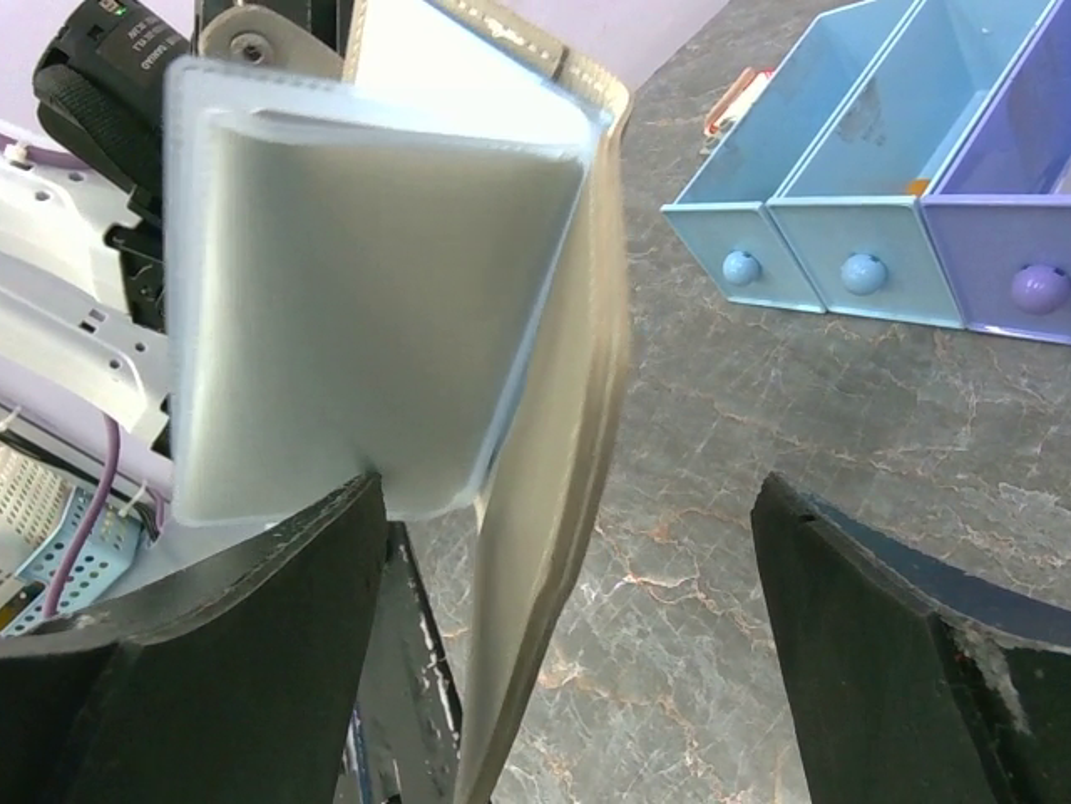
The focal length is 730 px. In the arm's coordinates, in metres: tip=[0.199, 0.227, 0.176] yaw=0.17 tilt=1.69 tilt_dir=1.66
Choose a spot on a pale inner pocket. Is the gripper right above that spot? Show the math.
Pale inner pocket: pixel (358, 302)
Spot straight below the gripper: (853, 754)
Offset right in the picture ~ -0.004 m
Offset up in the picture ~ 0.003 m
Picture right, in the arm's axes = (cos(yaw), sin(yaw)) = (cos(0.17), sin(0.17)) = (0.986, 0.169)
Picture up, in the arm's axes = (-sin(yaw), cos(yaw)) = (-0.169, 0.986)
Move = offset right * picture right + offset up * picture up = -0.004 * (0.986, 0.169) + 0.003 * (-0.169, 0.986) = (-0.004, 0.002) m
Goal = tip + move = (0.199, 0.227) + (-0.004, 0.002) = (0.195, 0.229) m
Length of the move = sqrt((-0.004)**2 + 0.002**2) = 0.004 m
Lined up (within 0.02 m)? 0.004 < 0.02, so yes
